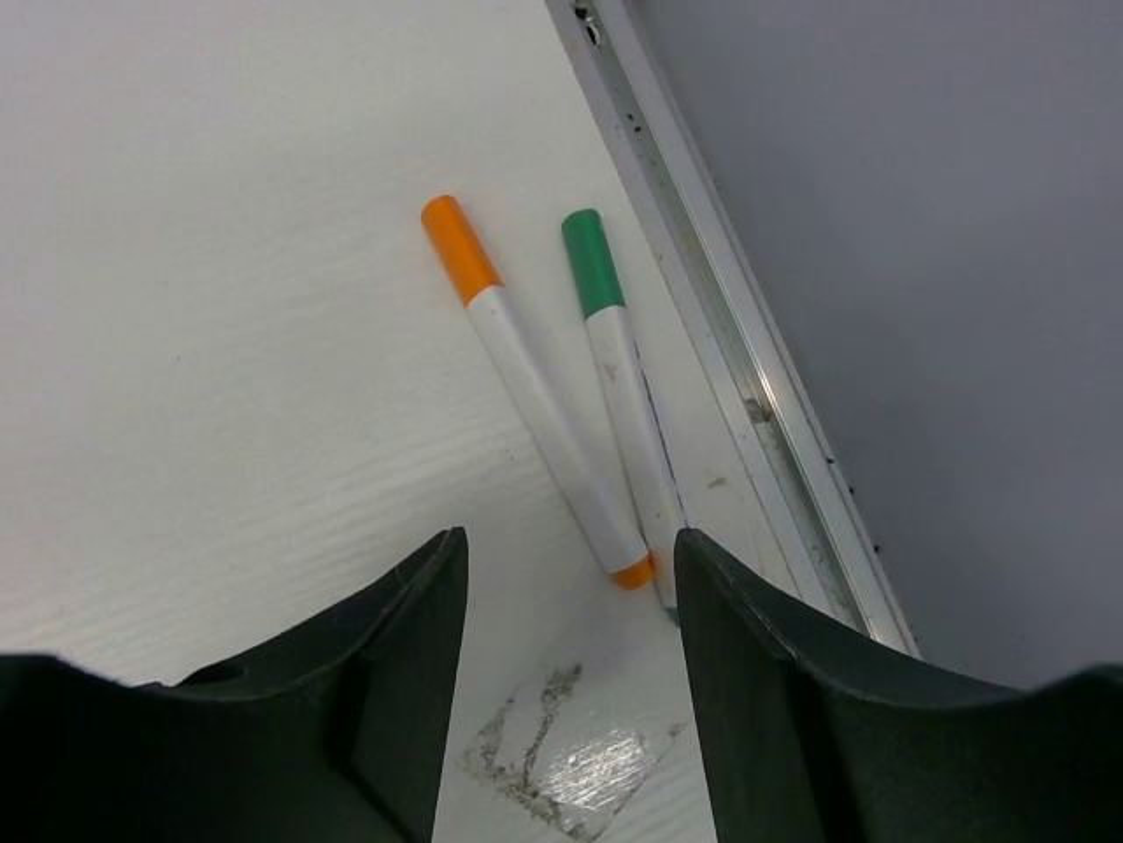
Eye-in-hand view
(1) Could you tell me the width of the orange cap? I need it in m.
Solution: Looks like 0.012 metres.
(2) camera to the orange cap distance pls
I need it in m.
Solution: 0.196 metres or so.
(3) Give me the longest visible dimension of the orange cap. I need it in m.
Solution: Around 0.031 metres long.
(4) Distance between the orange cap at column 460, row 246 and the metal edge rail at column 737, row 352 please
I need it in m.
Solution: Somewhere around 0.100 metres.
